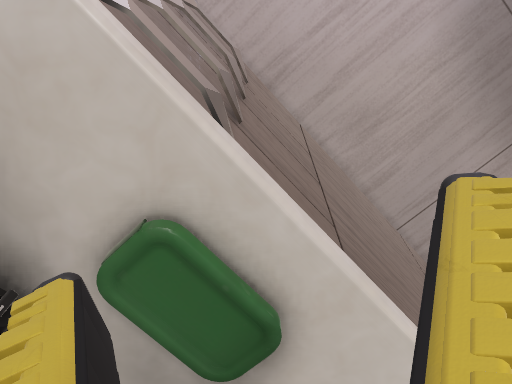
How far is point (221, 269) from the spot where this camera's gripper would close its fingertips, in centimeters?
25.8

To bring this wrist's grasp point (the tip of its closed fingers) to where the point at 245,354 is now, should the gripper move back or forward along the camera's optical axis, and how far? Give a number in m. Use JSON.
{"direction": "forward", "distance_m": 0.286}

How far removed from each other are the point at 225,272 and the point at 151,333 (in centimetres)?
9.3

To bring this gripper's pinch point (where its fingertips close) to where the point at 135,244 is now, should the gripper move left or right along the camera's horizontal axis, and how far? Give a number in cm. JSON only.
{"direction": "left", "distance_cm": 10.2}

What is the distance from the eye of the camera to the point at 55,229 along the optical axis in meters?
0.40

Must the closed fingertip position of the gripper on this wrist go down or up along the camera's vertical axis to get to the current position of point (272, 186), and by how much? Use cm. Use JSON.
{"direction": "up", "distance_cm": 2.7}

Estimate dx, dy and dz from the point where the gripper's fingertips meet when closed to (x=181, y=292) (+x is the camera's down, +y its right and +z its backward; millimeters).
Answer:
(66, -68, -261)

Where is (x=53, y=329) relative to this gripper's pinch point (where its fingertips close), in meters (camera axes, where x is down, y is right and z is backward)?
(0.011, -0.051, 0.029)

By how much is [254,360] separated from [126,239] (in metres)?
0.16

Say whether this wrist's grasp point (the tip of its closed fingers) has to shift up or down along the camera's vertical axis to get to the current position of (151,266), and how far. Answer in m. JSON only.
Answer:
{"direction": "down", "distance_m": 0.042}

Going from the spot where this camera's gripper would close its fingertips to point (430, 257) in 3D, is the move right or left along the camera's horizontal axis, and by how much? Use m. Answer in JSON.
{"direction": "right", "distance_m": 0.035}

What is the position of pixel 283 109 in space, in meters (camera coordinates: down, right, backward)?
(-0.196, 0.065, -1.077)

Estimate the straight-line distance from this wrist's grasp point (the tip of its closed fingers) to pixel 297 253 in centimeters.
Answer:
27.6

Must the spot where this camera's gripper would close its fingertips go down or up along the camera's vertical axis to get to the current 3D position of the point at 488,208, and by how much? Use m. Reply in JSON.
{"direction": "up", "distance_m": 0.019}

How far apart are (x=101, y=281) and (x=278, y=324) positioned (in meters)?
0.16

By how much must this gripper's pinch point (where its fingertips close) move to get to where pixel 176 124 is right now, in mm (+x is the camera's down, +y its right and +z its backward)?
(-77, -66, -228)

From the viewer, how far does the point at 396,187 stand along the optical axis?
53.40 inches

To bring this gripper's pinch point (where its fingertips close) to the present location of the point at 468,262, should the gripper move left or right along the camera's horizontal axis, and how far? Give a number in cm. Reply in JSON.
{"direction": "right", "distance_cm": 3.9}

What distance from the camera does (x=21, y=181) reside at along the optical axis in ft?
1.27

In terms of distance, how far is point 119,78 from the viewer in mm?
353
